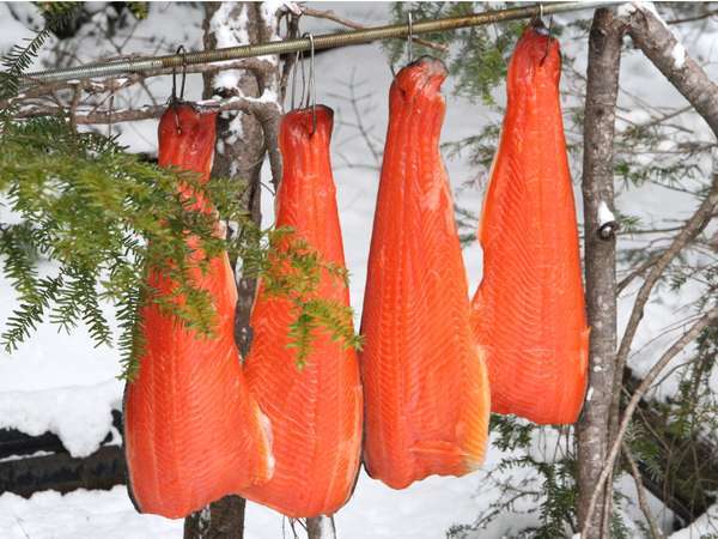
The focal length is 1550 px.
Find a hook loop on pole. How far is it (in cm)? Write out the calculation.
Location: (175, 77)
Edges: (176, 102), (182, 46)
Span in pixels = sqrt((182 - 176)^2 + (102 - 46)^2) = 56 px
Actual span ≈ 5.6 cm
Distance = focal length * actual span / span in pixels = 1550 * 5.6 / 56 = 155.0 cm
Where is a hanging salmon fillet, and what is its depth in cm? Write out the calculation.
Location: (419, 306)
Edges: (412, 65), (423, 474)
Span in pixels = sqrt((423 - 412)^2 + (474 - 65)^2) = 409 px
Actual span ≈ 43.0 cm
Distance = focal length * actual span / span in pixels = 1550 * 43.0 / 409 = 163.0 cm
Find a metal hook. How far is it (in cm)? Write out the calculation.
Location: (311, 85)
Edges: (310, 34), (314, 133)
Span in pixels = sqrt((314 - 310)^2 + (133 - 34)^2) = 99 px
Actual span ≈ 9.8 cm
Distance = focal length * actual span / span in pixels = 1550 * 9.8 / 99 = 153.4 cm
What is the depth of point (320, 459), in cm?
161.9
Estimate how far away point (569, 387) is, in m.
1.703
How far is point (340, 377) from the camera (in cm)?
161.6
